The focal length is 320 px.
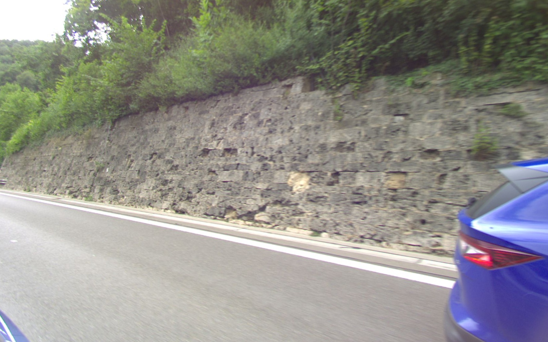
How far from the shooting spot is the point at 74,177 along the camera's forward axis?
16.3 m

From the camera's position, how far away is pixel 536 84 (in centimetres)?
543

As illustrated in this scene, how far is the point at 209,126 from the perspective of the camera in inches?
417

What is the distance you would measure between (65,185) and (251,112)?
12.9 metres

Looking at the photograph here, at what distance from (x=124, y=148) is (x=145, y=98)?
2473 mm

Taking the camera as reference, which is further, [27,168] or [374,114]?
[27,168]

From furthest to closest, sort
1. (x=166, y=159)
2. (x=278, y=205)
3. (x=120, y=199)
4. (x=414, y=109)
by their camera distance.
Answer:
(x=120, y=199)
(x=166, y=159)
(x=278, y=205)
(x=414, y=109)

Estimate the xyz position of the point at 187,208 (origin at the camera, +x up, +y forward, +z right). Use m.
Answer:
(-1.12, 9.76, -2.64)

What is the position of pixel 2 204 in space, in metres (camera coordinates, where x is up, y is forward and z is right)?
(-1.43, 13.36, -11.67)

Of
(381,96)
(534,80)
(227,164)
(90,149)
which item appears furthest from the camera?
(90,149)

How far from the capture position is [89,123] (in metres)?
17.6

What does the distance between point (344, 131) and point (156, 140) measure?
8030 mm

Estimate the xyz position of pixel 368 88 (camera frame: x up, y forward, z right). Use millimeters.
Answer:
(1865, 7522, 2180)

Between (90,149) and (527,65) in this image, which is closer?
(527,65)

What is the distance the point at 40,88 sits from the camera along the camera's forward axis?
132ft

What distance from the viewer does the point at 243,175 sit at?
8817mm

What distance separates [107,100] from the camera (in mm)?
16129

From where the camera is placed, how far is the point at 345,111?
748cm

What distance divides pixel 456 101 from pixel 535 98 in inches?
43.5

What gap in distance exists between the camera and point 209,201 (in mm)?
9269

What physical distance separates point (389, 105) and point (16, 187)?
25.8 meters

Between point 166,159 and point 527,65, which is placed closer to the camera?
point 527,65

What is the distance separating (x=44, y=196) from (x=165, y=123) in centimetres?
1037
